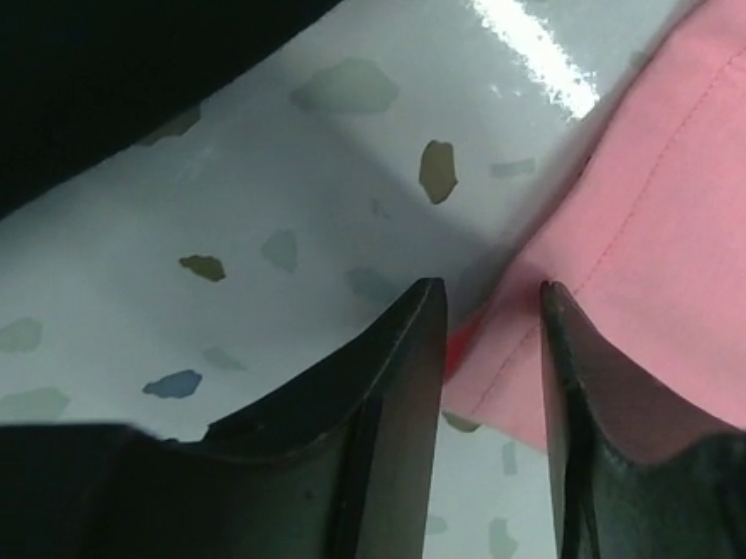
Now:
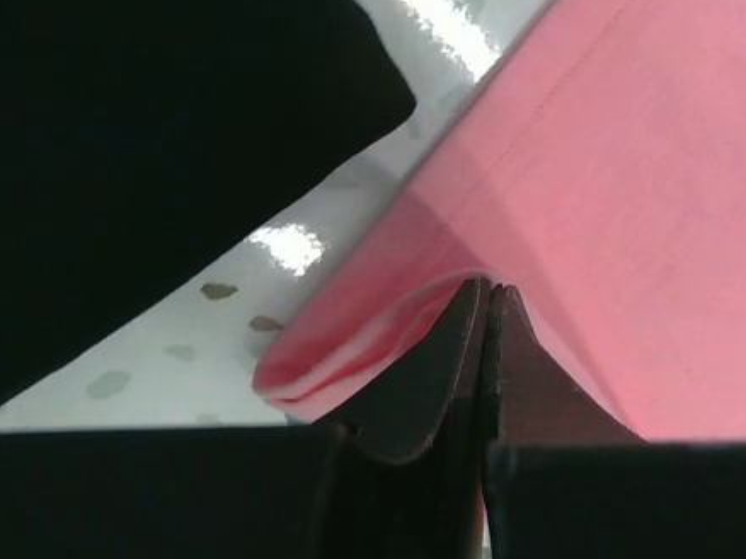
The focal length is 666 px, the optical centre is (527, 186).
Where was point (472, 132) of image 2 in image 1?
out of view
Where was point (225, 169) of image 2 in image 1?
out of view
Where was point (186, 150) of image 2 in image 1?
out of view
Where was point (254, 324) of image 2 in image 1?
out of view
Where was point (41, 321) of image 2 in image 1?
out of view
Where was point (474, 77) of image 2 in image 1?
out of view
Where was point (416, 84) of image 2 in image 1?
out of view
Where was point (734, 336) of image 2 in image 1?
out of view
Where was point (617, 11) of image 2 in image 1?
out of view
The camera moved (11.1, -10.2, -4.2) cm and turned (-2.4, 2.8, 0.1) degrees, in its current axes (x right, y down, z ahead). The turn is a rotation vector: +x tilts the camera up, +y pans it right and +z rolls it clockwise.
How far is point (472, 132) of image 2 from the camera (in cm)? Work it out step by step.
In image 1: out of view, so can't triangulate
Depth by eye ≈ 19.0 cm
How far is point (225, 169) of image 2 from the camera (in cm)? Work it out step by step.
In image 1: out of view, so can't triangulate
Depth by eye ≈ 13.1 cm
